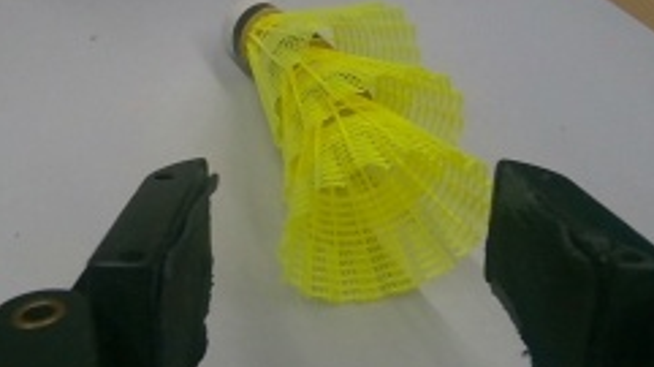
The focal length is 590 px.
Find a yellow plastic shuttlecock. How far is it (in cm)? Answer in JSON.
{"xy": [386, 188], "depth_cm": 19.9}
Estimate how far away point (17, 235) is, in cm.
17.9
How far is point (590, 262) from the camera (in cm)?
7.2
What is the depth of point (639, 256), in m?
0.07
